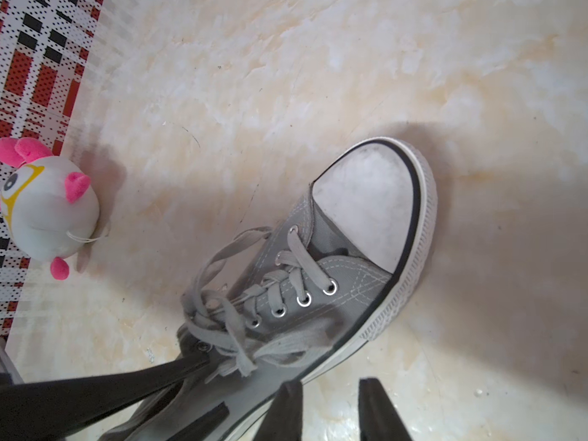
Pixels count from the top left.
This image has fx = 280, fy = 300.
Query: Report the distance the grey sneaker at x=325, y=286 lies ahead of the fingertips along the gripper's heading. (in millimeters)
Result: 67 millimeters
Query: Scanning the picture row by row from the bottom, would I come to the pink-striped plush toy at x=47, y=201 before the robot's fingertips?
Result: No
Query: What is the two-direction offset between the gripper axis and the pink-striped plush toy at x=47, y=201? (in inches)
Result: Left: 13.1 inches, down: 0.9 inches
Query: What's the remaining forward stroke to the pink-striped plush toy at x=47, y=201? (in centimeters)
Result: 25.3 centimeters
